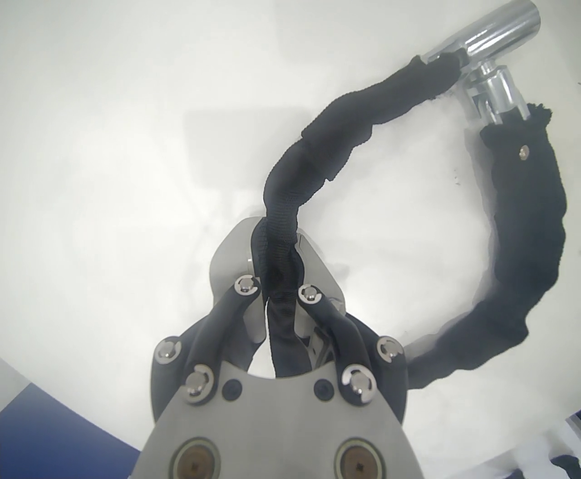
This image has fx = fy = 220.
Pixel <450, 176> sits 109 mm from the camera.
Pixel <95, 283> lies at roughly 165 mm from the camera.
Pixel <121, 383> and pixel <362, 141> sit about 308 mm from each other.
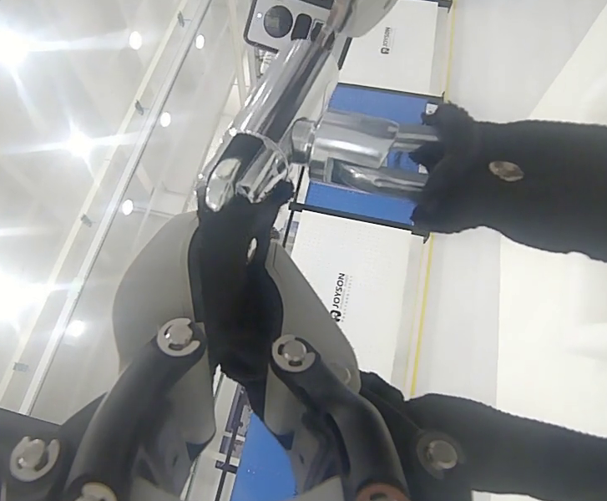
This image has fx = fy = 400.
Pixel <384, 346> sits 3217 mm from the camera.
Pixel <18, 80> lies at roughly 3428 mm from the camera.
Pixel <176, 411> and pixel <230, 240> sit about 47 mm from each other.
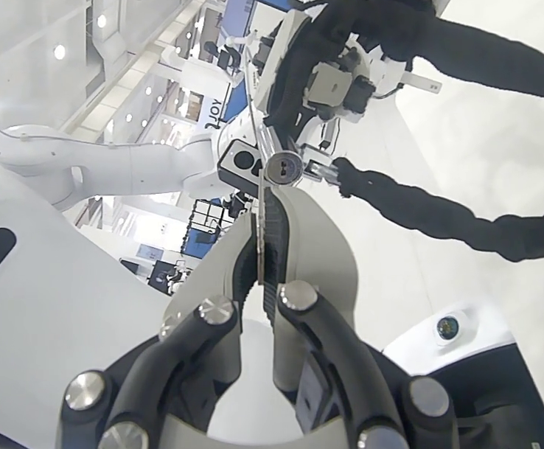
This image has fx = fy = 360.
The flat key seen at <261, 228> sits 113 mm from the camera.
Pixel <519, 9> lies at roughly 452 mm from the camera.
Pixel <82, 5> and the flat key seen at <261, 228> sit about 6022 mm from each other.
